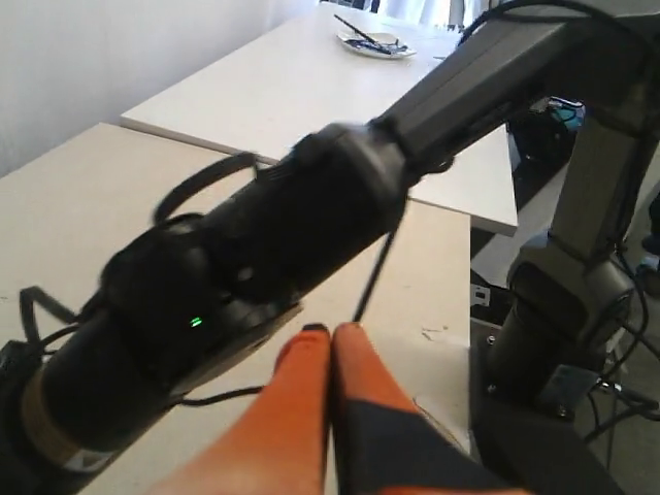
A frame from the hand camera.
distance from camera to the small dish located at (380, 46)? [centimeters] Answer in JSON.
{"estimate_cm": 166.2}
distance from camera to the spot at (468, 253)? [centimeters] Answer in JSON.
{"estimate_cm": 79.4}
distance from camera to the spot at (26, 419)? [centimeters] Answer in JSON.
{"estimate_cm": 22.4}
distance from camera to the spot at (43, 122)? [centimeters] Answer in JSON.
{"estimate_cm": 90.3}
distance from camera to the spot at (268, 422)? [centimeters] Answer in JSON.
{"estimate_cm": 7.6}
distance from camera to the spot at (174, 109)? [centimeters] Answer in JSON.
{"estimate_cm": 107.0}
